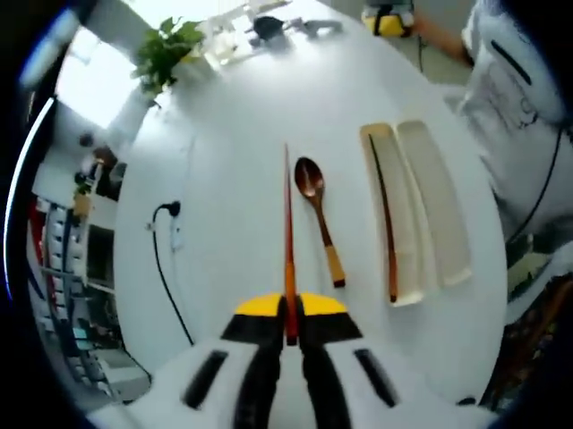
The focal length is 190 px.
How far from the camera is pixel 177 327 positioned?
301 mm

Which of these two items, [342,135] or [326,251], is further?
[342,135]

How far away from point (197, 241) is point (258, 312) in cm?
29.2

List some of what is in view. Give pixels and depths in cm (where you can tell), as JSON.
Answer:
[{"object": "dark wooden spoon", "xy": [318, 217], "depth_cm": 24.2}, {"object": "plug", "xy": [174, 208], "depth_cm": 35.7}, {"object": "red-brown chopstick", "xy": [287, 223]}, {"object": "potted plant", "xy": [166, 45]}, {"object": "cream cutlery case", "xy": [434, 214], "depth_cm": 19.2}]

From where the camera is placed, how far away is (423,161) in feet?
0.695

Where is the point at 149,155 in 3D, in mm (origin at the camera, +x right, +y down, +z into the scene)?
(-550, -219, 542)

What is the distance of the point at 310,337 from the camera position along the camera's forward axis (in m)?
0.063

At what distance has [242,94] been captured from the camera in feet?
1.307

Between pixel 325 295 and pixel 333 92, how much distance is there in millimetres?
344

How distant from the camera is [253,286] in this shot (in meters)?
0.261

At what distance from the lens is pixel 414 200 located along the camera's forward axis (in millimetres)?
207

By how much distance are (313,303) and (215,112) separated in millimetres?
505

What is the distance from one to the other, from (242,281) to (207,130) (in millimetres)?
369

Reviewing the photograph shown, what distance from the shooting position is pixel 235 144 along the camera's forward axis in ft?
1.144

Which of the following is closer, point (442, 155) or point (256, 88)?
point (442, 155)

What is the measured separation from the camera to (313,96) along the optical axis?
310 mm

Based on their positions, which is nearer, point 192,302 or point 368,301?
point 368,301

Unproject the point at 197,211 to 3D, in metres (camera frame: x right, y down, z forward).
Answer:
(-0.190, -0.003, 0.343)
